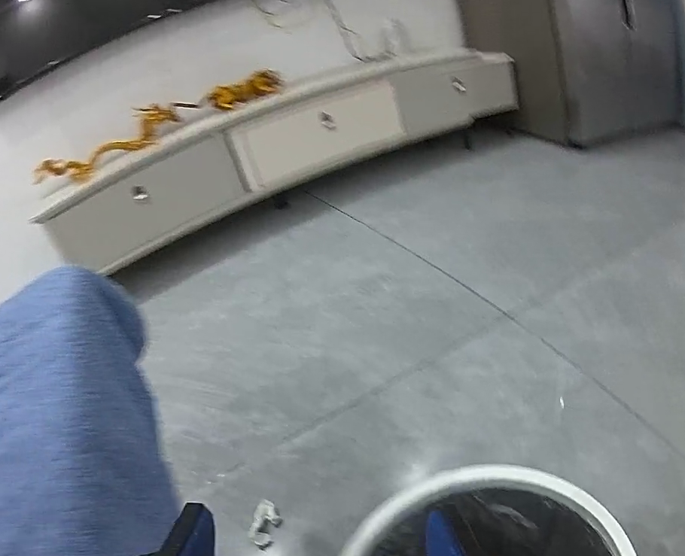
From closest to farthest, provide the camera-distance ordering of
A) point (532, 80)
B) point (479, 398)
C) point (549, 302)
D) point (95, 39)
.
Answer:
point (479, 398)
point (549, 302)
point (95, 39)
point (532, 80)

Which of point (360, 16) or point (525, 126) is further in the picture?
point (525, 126)

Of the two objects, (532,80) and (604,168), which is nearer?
(604,168)

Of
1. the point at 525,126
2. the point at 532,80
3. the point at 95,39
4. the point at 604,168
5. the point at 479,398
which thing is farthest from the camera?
the point at 525,126

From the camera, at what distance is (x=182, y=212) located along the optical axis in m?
1.40

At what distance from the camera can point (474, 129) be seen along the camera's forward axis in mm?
2026

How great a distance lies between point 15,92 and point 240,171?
0.87 m

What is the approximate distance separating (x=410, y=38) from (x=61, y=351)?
6.388 feet

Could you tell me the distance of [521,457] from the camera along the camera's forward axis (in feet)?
2.11

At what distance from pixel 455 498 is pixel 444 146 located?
1746 mm

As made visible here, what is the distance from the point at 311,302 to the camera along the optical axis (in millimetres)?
1122

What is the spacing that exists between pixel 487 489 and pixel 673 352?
2.174 feet

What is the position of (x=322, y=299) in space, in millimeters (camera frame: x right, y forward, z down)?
(-48, 1126, 53)

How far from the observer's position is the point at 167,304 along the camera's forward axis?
4.271 feet

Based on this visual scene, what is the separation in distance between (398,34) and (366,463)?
171.8 centimetres

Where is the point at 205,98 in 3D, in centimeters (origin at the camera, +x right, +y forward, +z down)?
(-47.2, 154.4, -67.4)

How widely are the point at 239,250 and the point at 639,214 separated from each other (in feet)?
4.11

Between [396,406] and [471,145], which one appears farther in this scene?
[471,145]

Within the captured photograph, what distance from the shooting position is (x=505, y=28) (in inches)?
65.49

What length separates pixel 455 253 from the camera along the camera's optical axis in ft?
3.85

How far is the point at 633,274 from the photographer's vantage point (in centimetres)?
97.2

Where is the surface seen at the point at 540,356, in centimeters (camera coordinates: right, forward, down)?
(37.6, 81.4, 13.3)

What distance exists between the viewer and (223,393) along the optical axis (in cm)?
91.7
